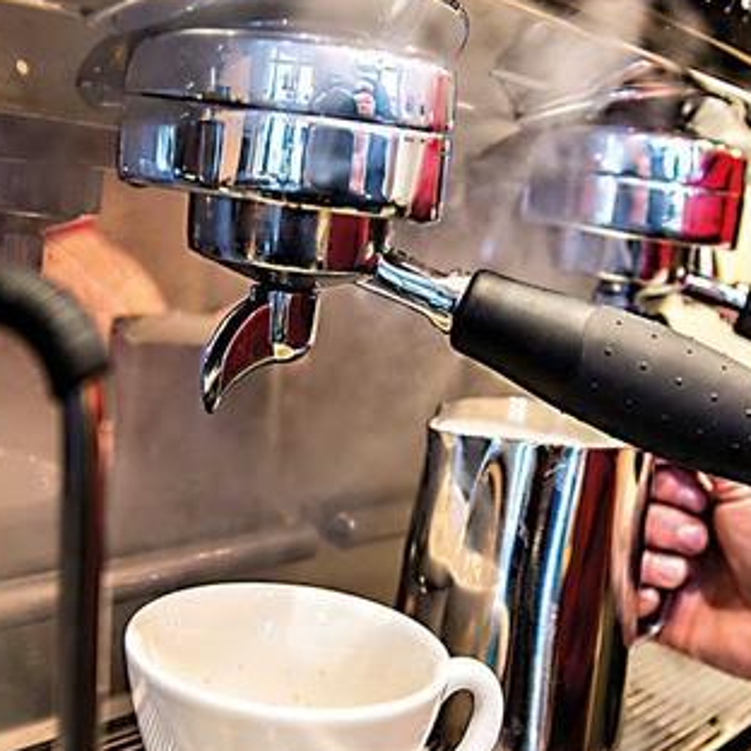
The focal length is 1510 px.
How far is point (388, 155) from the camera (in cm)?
36.7
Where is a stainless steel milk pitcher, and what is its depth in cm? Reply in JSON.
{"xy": [530, 574], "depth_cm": 48.4}
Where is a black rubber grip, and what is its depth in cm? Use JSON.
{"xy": [646, 383], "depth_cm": 38.2}
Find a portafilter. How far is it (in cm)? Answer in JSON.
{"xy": [357, 160], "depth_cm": 36.3}
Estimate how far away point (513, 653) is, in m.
0.486
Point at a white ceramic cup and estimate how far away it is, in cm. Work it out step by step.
Pixel: (294, 723)
Edges: (135, 708), (497, 732)
Size in the image = sqrt((497 - 135)^2 + (732 - 708)^2) = 363 px
Real size: about 9.9 cm
Distance from the camera = focal length * real size / size in the image = 1510 * 9.9 / 363 = 41.2 cm
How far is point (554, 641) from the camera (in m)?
0.488
